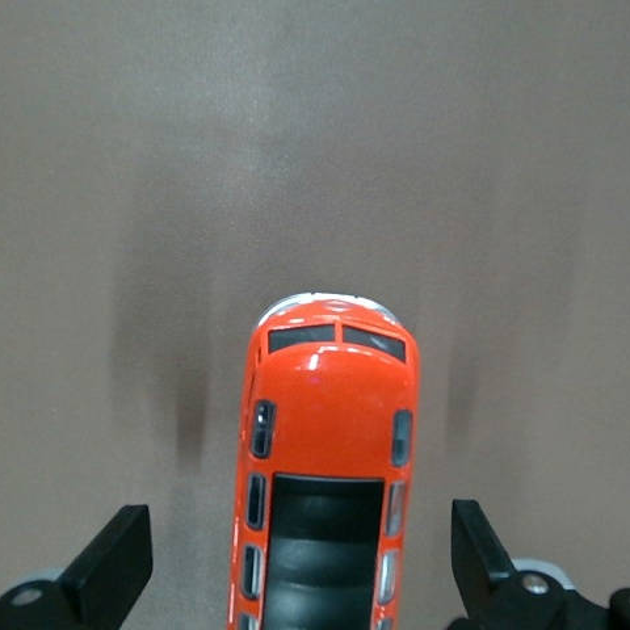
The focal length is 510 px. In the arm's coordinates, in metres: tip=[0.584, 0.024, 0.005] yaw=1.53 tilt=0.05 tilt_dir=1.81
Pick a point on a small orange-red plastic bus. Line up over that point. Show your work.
Small orange-red plastic bus: at (334, 361)
Going straight down, the gripper lands at: (304, 513)
Offset right in the image ≈ 0.009 m
Offset up in the image ≈ 0.055 m
Image right, in the arm's axes = (cos(yaw), sin(yaw)) = (cos(1.53), sin(1.53)) = (0.041, 0.999)
Image up, in the arm's axes = (-sin(yaw), cos(yaw)) = (-0.999, 0.041)
Move = offset right × image right + offset up × image up = 0.009 × (0.041, 0.999) + 0.055 × (-0.999, 0.041) = (-0.055, 0.011) m
Goal = tip + move = (0.584, 0.024) + (-0.055, 0.011) = (0.529, 0.035) m
Length of the move = √((-0.055)² + 0.011²) = 0.056 m
Lined up before the move (within 0.02 m)? 0.056 ≥ 0.02, so no
